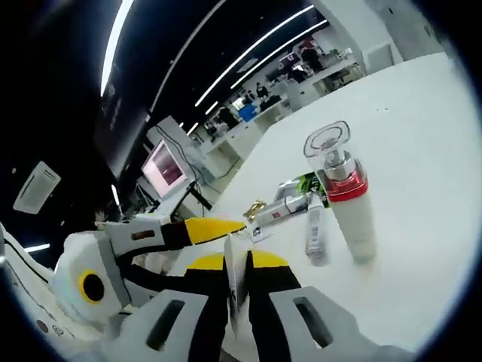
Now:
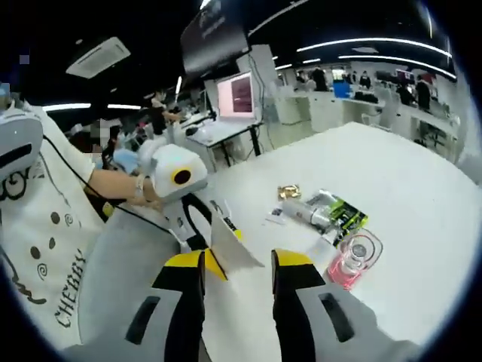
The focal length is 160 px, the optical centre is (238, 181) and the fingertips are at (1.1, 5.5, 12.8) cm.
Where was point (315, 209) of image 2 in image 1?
[284, 199]
